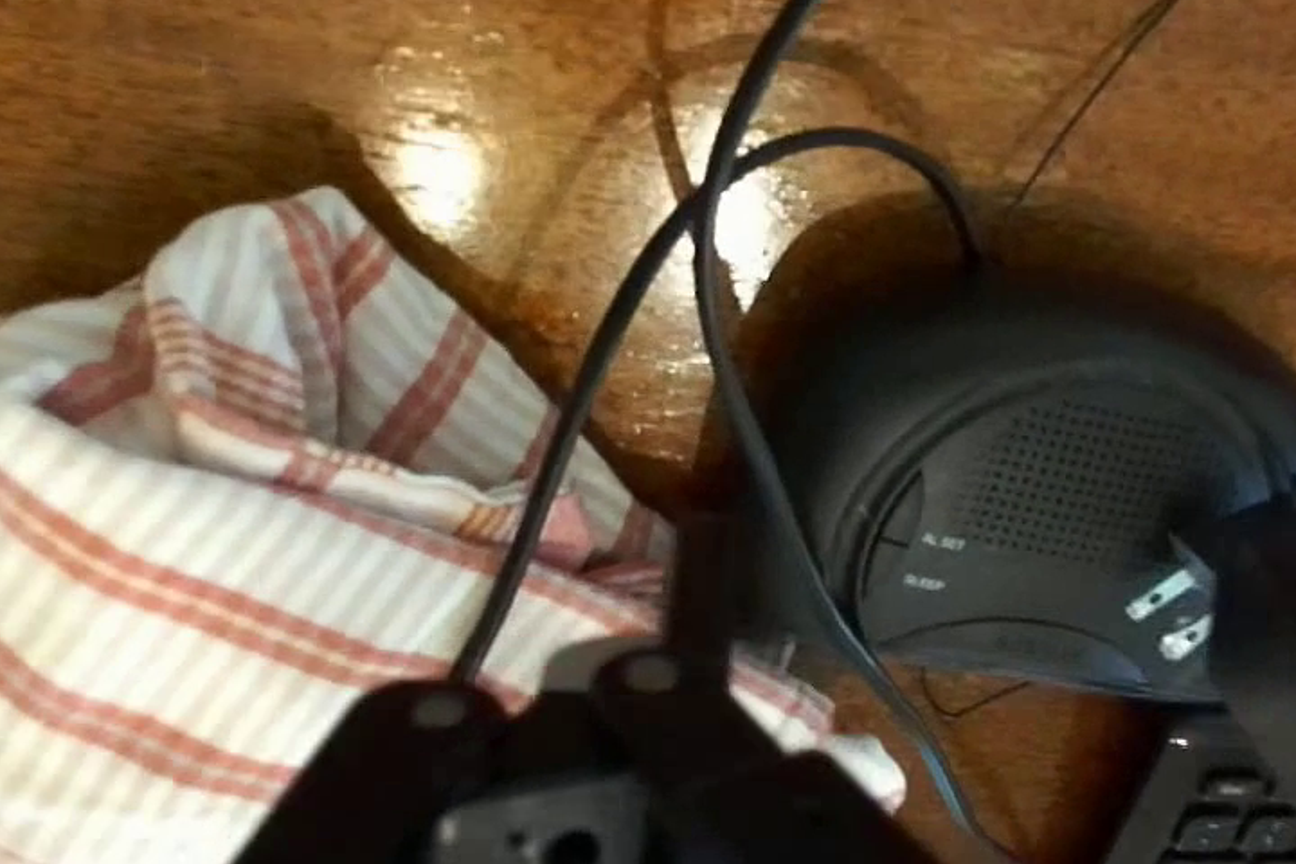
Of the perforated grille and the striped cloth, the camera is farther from the perforated grille.
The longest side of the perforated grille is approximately 2.3 inches.
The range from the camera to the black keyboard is 14.2 inches.
